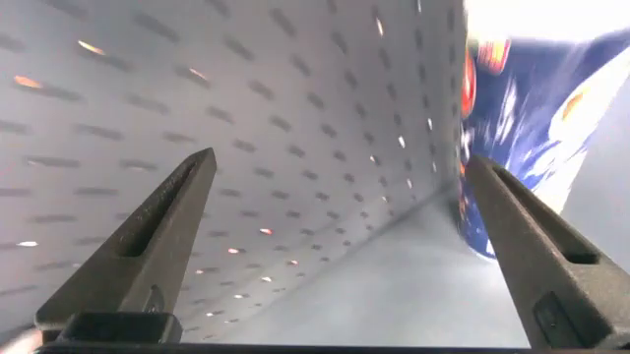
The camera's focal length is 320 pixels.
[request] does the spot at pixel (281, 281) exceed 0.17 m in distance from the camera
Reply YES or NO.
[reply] YES
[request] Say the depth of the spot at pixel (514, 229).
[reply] 0.093 m
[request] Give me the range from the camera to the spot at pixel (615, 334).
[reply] 0.062 m
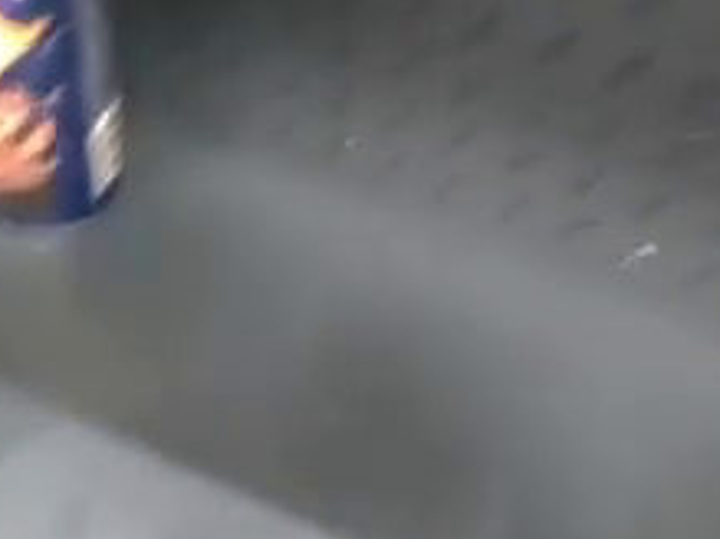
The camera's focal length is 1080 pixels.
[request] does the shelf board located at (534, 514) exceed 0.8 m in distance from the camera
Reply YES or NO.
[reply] NO
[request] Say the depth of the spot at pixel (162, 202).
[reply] 0.461 m
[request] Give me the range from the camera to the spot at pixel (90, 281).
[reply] 0.430 m
